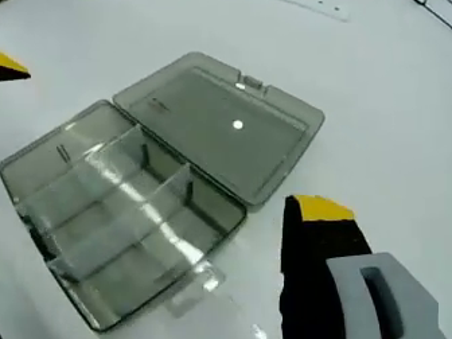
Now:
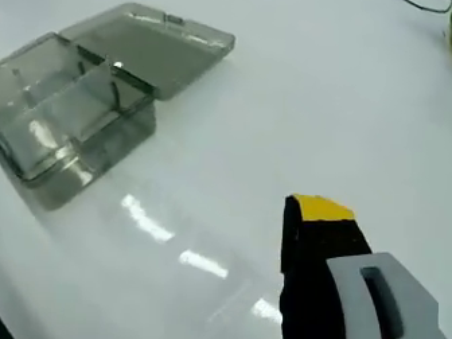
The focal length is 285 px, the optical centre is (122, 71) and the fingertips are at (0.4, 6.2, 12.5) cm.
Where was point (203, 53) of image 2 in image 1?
[290, 131]
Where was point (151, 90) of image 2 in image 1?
[242, 208]
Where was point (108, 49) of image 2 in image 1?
[177, 125]
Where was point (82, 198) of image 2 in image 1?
[150, 315]
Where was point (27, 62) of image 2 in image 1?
[74, 138]
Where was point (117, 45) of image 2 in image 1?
[187, 116]
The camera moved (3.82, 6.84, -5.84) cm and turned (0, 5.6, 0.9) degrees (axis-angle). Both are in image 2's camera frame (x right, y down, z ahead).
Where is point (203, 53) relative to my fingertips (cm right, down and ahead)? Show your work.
Same point in image 1: (290, 131)
Lens distortion: too large to triangulate
Estimated depth ≈ 27.3 cm
Right of the camera ≈ 8.0 cm
Down from the camera ≈ -1.9 cm
From the fingertips = (right, down, depth) - fingertips = (8.0, -1.9, 27.3) - (0.4, 6.2, 12.5) = (7.6, -8.1, 14.8) cm
Between the fingers? no
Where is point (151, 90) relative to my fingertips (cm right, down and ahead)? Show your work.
Same point in image 1: (242, 208)
Lens distortion: too large to triangulate
Estimated depth ≈ 21.5 cm
Right of the camera = (x - centre x) × depth / focal length = (151 - 122) × 21.5 / 285 = 2.2 cm
Down from the camera = (y - centre y) × depth / focal length = (90 - 71) × 21.5 / 285 = 1.4 cm
From the fingertips = (right, down, depth) - fingertips = (2.2, 1.4, 21.5) - (0.4, 6.2, 12.5) = (1.8, -4.8, 9.0) cm
Between the fingers? no
